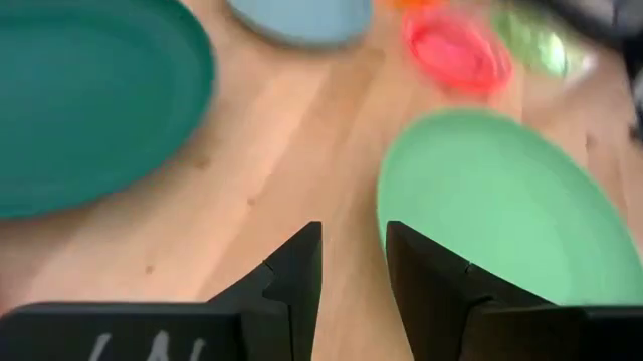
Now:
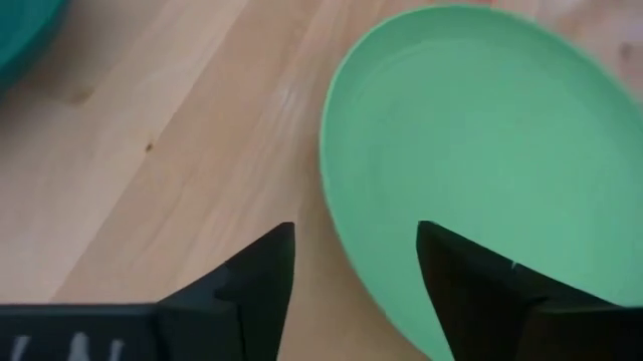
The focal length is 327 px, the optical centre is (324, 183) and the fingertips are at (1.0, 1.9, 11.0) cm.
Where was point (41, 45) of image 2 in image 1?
[191, 132]
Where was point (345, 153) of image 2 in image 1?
[388, 215]
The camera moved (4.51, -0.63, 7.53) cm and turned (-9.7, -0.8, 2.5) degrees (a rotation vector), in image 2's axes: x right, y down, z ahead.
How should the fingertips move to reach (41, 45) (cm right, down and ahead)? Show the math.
Match in image 1: (191, 132)
Lens distortion: small
With the camera's turn undone = (191, 132) rotated by (9.7, 0.8, -2.5) degrees = (188, 80)
Disparity in x = 188 - 41 = 147 px
Pixels from centre = 188 - 324 = -136 px
Depth = (focal length * move right - pixels from centre * move ahead) / disparity = (327 * 4.51 - (-136) * 7.53) / 147 = (1474.77 - (-1024.08)) / 147 = 2498.85 / 147 = 17.0 cm
Right of the camera ~ -14.9 cm
Down from the camera ~ -7.3 cm
From the fingertips = (right, down, depth) - fingertips = (-14.9, -7.3, 17.0) - (1.0, 1.9, 11.0) = (-15.9, -9.2, 6.0) cm
Between the fingers? no
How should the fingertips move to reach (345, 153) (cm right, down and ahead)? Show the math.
Match in image 1: (388, 215)
Lens distortion: small
With the camera's turn undone = (388, 215) rotated by (9.7, 0.8, -2.5) degrees = (393, 157)
Disparity in x = 393 - 345 = 48 px
Pixels from centre = 393 - 324 = 69 px
Depth = (focal length * move right - pixels from centre * move ahead) / disparity = (327 * 4.51 - 69 * 7.53) / 48 = (1474.77 - 519.57) / 48 = 955.2 / 48 = 19.9 cm
Right of the camera = (x - centre x) * depth / focal length = (345 - 324) * 19.9 / 327 = 1.3 cm
Down from the camera = (y - centre y) * depth / focal length = (153 - 183) * 19.9 / 327 = -1.8 cm
From the fingertips = (right, down, depth) - fingertips = (1.3, -1.8, 19.9) - (1.0, 1.9, 11.0) = (0.3, -3.7, 8.9) cm
Between the fingers? no
